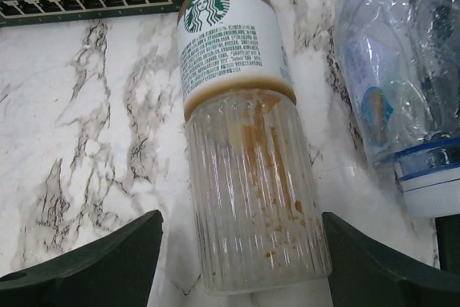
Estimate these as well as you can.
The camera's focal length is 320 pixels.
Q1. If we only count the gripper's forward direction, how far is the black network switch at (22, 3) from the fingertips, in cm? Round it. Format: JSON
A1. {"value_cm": 13}

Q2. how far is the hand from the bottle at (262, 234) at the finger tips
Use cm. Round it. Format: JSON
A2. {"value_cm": 4}

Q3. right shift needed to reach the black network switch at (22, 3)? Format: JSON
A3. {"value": false}

